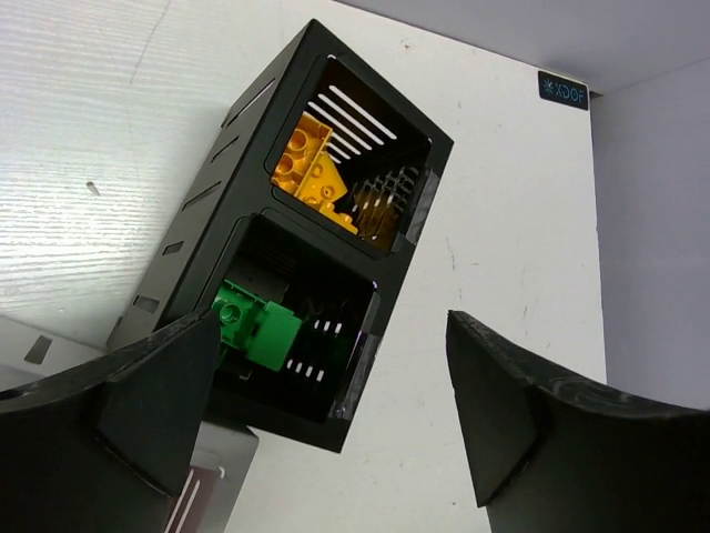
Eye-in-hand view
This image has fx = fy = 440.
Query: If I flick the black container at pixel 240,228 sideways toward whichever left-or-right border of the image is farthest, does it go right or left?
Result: right
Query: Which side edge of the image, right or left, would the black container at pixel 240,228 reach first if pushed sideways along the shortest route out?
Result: left
